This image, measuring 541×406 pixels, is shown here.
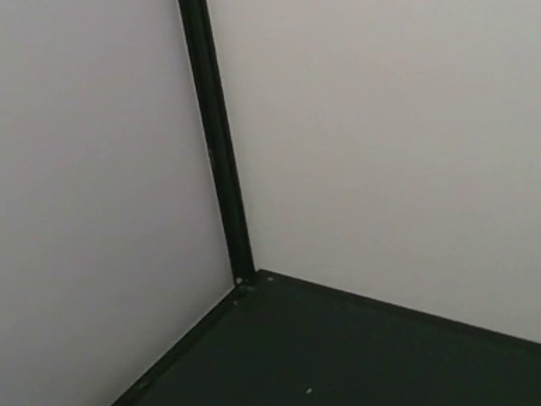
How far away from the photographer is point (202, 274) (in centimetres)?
100.3

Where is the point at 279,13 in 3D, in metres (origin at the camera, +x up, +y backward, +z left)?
(0.251, -0.802, -0.011)

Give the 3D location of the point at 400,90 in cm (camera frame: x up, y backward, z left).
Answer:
(13.8, -76.2, -15.8)

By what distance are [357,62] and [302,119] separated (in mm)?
125

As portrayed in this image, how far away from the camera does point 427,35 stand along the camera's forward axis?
2.333ft

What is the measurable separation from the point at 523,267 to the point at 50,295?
0.591 m

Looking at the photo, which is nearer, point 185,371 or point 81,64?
point 81,64

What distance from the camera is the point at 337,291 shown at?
0.958m

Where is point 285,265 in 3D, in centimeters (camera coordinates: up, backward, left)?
(-10.3, -102.3, -2.2)

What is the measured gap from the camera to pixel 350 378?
31.05 inches

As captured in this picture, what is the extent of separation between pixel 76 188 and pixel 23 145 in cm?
9.8

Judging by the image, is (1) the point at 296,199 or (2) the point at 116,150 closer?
(2) the point at 116,150

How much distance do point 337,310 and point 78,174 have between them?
0.421 meters

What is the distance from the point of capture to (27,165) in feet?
2.265

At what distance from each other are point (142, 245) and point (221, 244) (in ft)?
0.622

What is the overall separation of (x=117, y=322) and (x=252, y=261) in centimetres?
28.7

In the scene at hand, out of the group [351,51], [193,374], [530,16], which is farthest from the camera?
[193,374]

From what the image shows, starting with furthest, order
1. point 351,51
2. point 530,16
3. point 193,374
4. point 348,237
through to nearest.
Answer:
point 348,237 → point 193,374 → point 351,51 → point 530,16

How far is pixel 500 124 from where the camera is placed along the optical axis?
2.352ft

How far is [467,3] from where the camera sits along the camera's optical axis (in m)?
0.670

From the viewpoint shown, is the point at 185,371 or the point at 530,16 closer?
the point at 530,16

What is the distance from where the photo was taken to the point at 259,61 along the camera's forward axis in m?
0.856

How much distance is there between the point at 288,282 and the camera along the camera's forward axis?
3.246 feet
